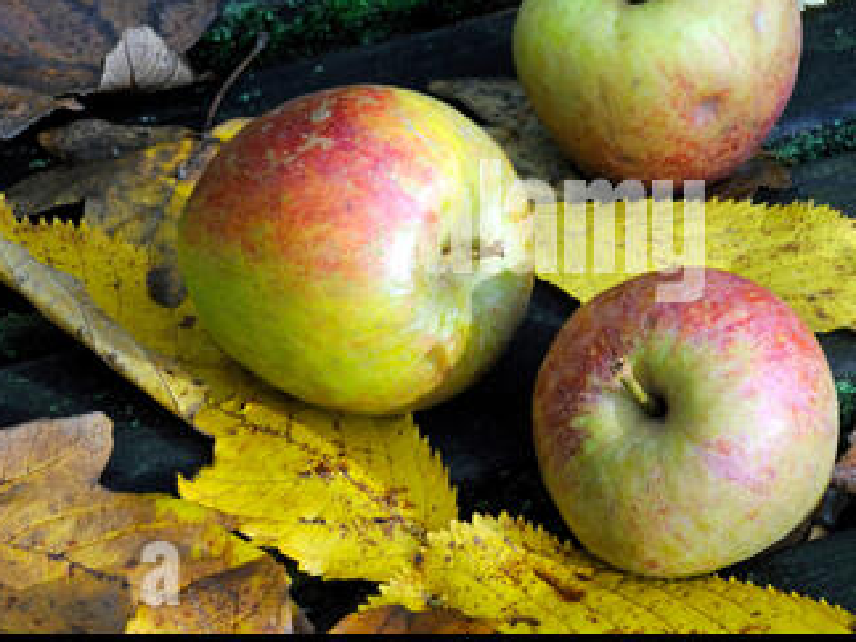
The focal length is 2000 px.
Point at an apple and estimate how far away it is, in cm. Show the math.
Pixel: (359, 250)
Opposite edges: (178, 229), (531, 269)
Apparent size = sqrt((531 - 178)^2 + (269 - 229)^2) = 355 px
Actual size: about 7.8 cm
Distance from the camera = focal length * actual size / apparent size = 2000 * 7.8 / 355 = 43.9 cm
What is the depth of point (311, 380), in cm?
44.3
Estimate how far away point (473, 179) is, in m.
0.453
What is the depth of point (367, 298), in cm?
43.3
